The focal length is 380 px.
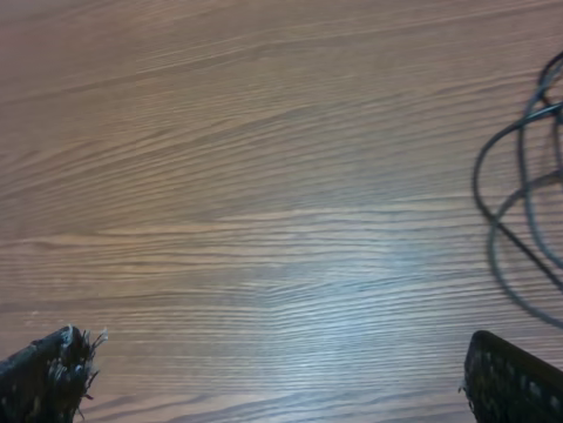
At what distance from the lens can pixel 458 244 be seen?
329 mm

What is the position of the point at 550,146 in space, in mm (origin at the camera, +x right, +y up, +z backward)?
(246, 59, -343)

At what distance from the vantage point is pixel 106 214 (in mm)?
420

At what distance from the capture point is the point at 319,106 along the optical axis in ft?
1.351

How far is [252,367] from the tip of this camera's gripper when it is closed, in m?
0.256

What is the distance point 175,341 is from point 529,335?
0.298 m

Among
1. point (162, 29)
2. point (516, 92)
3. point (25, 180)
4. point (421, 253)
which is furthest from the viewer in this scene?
point (162, 29)

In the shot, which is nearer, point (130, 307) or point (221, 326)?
point (221, 326)

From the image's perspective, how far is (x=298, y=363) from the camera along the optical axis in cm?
32.2

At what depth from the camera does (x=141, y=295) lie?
14.82 inches

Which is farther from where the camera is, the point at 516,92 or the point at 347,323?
the point at 516,92

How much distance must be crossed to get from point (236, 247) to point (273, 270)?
0.045 meters

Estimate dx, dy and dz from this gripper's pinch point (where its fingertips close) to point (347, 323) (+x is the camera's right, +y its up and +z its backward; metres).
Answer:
(0.057, -0.061, -0.231)

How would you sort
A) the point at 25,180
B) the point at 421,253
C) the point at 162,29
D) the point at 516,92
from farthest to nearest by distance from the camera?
the point at 162,29 > the point at 25,180 > the point at 516,92 > the point at 421,253

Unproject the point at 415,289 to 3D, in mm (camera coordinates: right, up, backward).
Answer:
(114, -66, -324)

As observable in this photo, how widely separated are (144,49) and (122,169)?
0.180m

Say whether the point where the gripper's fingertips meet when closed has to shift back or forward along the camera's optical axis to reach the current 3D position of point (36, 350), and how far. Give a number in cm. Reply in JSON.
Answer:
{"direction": "back", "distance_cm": 1.7}

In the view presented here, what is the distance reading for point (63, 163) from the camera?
1.513 ft

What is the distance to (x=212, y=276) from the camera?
0.368m

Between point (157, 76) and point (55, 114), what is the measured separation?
147 millimetres

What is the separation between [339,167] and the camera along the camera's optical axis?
38.1 centimetres

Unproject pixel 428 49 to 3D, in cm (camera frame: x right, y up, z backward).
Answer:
(15.9, 17.5, -40.9)

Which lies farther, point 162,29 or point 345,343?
point 162,29

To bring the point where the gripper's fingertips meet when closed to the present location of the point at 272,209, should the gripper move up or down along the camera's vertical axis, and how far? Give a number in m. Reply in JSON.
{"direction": "up", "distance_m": 0.036}

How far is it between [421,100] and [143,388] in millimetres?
385

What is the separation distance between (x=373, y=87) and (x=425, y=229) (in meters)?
0.166

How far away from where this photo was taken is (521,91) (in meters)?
0.368
